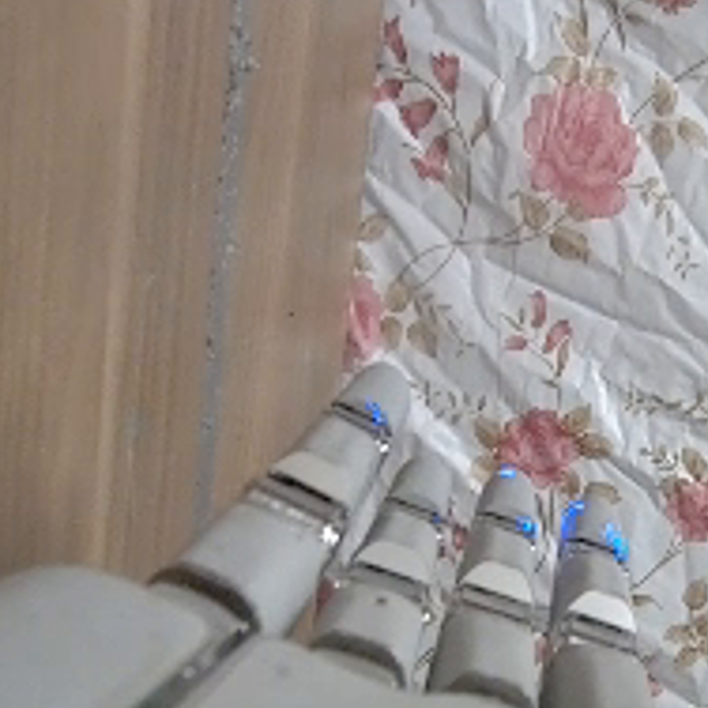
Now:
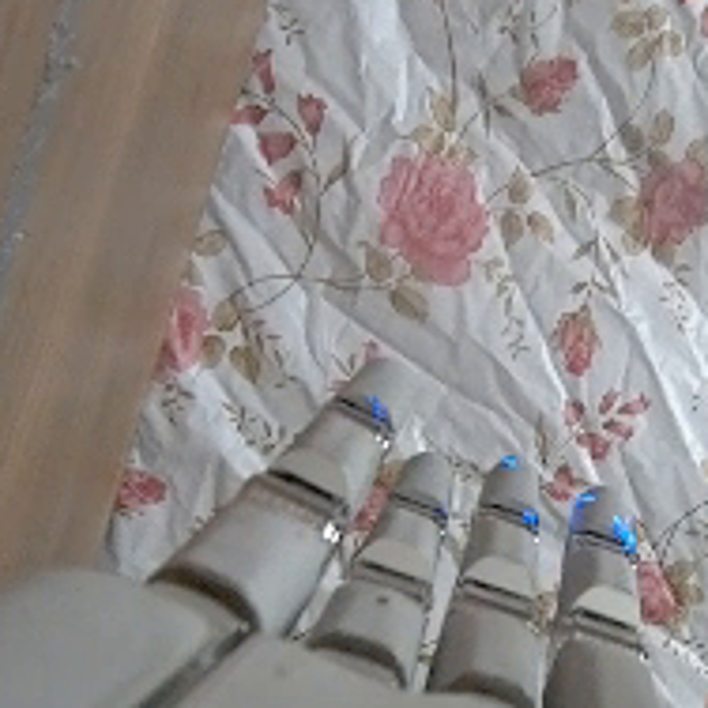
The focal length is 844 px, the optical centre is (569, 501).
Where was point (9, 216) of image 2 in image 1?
[220, 232]
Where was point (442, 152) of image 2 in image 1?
[580, 79]
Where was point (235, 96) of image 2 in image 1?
[373, 73]
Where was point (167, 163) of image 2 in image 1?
[329, 154]
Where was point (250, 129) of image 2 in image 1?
[391, 104]
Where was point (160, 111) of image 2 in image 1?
[318, 101]
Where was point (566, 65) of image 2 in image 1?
out of view
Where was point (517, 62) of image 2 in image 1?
out of view
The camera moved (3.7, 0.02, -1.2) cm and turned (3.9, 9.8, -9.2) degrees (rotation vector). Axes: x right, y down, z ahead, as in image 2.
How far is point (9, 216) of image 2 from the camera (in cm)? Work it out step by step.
In image 1: (220, 232)
Lens distortion: small, but non-square pixels can throw off triangulation
Estimated depth ≈ 31.0 cm
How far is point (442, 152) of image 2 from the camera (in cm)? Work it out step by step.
In image 1: (580, 79)
Lens distortion: small, but non-square pixels can throw off triangulation
Estimated depth ≈ 58.4 cm
